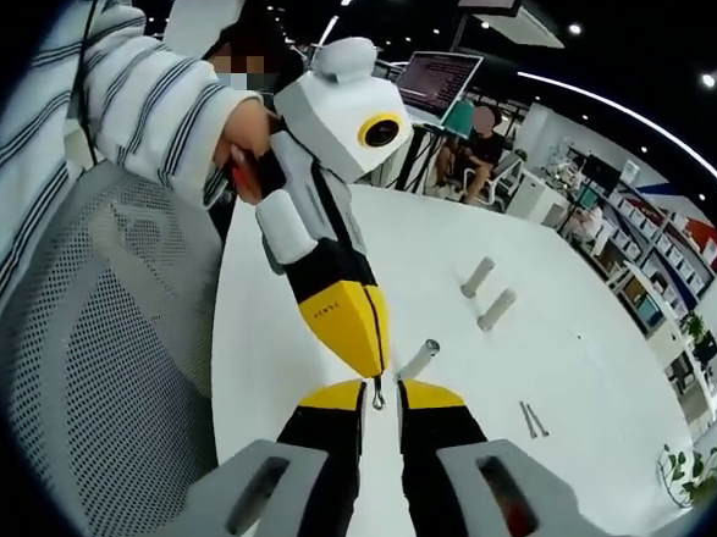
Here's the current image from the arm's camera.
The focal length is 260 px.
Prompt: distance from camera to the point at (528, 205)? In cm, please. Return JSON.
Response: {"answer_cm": 269.9}

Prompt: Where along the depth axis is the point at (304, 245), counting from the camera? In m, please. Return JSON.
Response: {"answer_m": 0.108}

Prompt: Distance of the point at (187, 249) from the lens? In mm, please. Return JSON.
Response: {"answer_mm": 234}

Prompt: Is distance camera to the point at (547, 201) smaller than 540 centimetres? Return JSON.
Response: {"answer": true}

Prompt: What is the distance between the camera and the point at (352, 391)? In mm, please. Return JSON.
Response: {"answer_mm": 94}

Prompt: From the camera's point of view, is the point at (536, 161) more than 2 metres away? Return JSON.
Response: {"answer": true}

